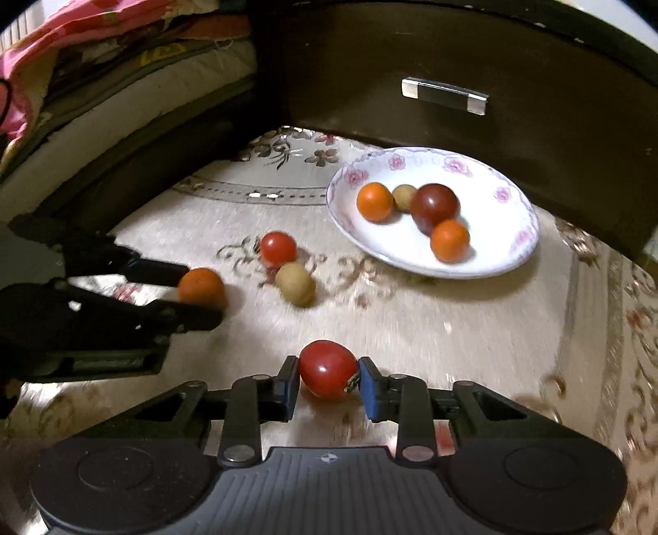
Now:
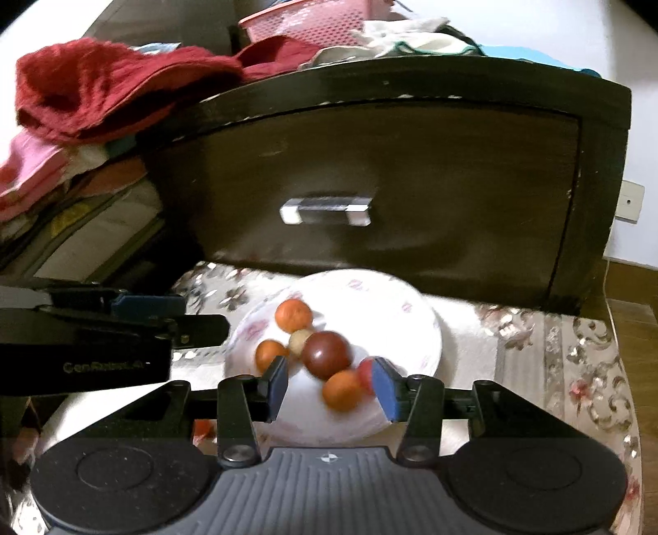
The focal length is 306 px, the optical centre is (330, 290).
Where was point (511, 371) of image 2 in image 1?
[583, 280]
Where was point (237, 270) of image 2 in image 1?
[327, 136]
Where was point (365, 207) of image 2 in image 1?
[484, 99]
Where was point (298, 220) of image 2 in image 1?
[415, 95]
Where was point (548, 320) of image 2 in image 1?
[612, 253]
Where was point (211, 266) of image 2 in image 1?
[297, 129]
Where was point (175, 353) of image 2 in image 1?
[253, 193]
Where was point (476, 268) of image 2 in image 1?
[562, 186]
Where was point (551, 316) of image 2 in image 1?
[615, 252]
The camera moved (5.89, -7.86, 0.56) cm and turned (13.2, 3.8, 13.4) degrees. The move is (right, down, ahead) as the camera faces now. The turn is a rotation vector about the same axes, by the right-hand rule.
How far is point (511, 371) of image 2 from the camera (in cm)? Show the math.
Match in image 1: (583, 280)
Lens distortion: too large to triangulate
Estimated depth ≈ 21.5 cm
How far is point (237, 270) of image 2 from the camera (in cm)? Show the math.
Match in image 1: (327, 136)
Lens distortion: too large to triangulate
Estimated depth ≈ 39.6 cm
